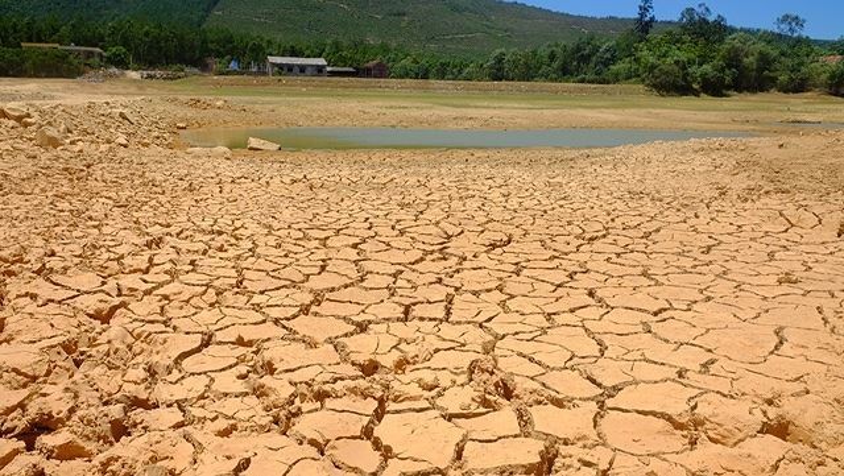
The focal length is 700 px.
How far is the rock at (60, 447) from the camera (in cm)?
243.8
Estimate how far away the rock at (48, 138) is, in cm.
833.6
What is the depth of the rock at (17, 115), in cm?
935.2
